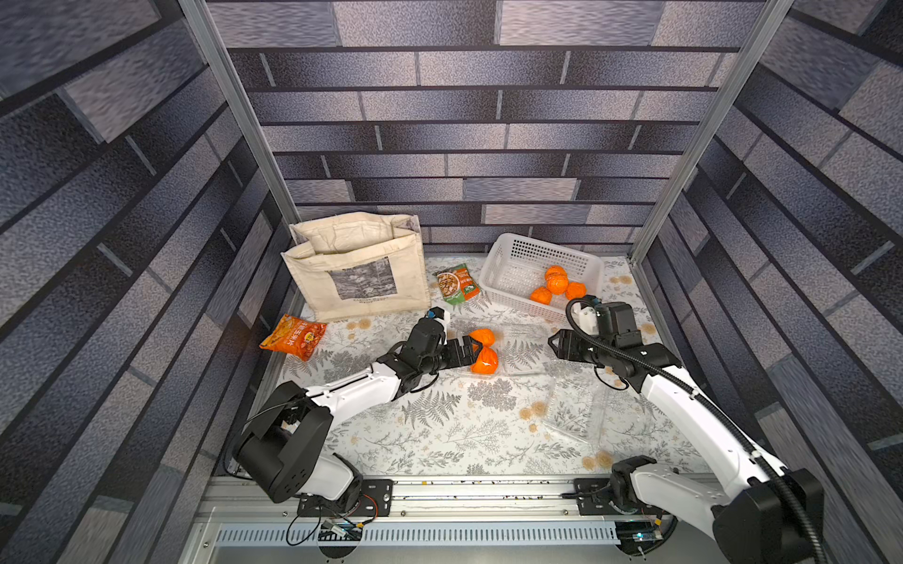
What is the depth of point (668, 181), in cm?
103.9
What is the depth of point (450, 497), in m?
0.770
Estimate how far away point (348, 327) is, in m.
1.045
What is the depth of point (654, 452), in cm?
81.9
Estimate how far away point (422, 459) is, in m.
0.811
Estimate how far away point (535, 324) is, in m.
1.050
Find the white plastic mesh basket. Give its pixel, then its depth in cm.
(514, 267), 119.3 cm
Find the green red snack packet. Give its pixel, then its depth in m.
(456, 284), 1.125 m
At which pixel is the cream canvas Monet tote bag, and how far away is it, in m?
(346, 265), 0.872 m
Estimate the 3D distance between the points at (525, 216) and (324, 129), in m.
0.665
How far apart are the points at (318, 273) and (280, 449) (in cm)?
53.6
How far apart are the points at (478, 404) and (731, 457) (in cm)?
55.7
